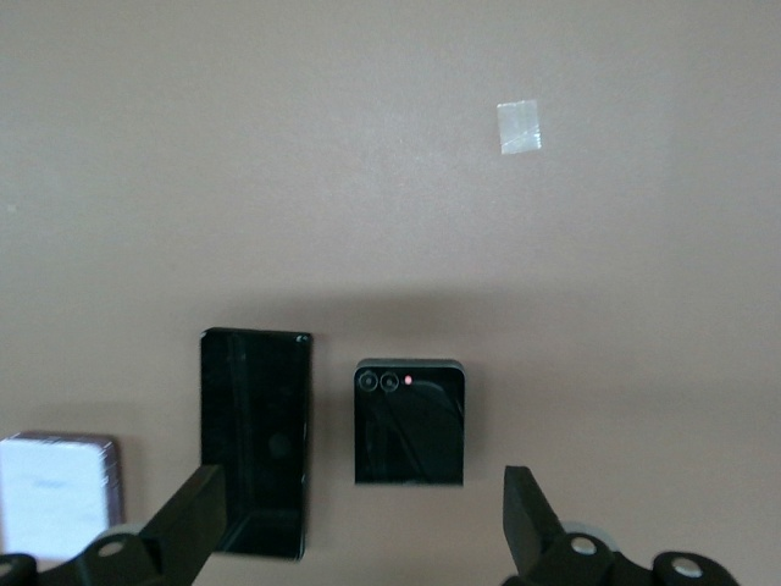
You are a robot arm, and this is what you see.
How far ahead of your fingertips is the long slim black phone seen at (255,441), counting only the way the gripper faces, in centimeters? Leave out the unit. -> 15
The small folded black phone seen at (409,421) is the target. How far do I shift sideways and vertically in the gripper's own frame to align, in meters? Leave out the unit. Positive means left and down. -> -0.02, 0.03
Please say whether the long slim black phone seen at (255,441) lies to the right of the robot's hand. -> Nope
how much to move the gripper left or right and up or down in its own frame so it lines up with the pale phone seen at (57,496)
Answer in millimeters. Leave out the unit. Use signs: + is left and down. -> 216, 84
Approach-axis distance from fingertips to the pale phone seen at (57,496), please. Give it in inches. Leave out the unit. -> 6
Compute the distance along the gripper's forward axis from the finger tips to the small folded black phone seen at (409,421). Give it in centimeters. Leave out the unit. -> 13
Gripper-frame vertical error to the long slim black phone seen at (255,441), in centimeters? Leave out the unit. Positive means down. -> 5
